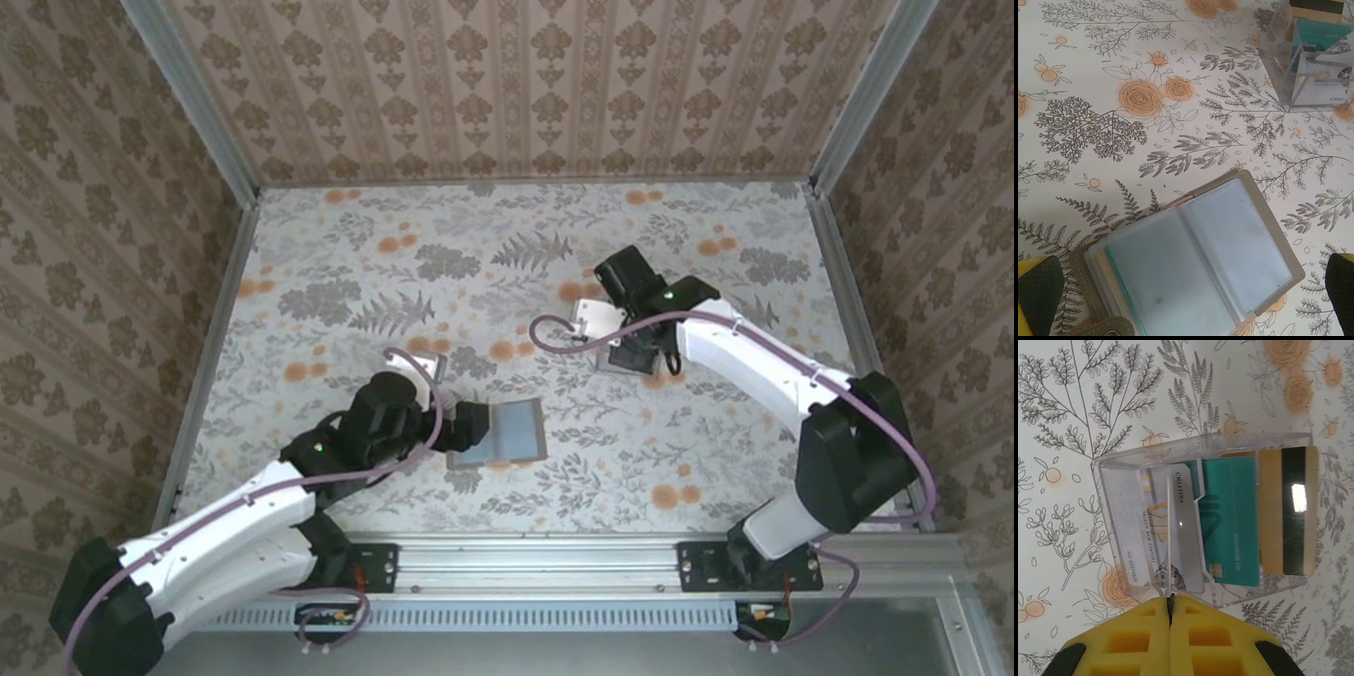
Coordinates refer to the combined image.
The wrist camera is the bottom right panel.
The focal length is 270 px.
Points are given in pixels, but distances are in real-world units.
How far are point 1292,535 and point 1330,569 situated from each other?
0.164 meters

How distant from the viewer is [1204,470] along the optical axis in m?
0.161

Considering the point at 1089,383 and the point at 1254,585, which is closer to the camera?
the point at 1089,383

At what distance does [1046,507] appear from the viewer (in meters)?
0.165

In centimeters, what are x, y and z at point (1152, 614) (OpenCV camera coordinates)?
(-1.0, 3.1, 8.0)

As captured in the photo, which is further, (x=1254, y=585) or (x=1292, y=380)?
(x=1292, y=380)

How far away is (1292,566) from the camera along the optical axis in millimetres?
189

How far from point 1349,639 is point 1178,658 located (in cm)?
40.0

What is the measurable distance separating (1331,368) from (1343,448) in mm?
73

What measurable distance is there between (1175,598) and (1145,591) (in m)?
0.129

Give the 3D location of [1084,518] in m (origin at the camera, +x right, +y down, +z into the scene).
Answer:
(-0.068, 0.007, 0.178)

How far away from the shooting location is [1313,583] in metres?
0.302

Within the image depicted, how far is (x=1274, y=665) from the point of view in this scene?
0.186 ft

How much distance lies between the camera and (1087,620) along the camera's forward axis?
0.651 ft

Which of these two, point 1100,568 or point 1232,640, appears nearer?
point 1232,640

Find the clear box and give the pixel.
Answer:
(1122,479)

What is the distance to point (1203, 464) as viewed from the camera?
0.524ft

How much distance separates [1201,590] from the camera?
0.181 m
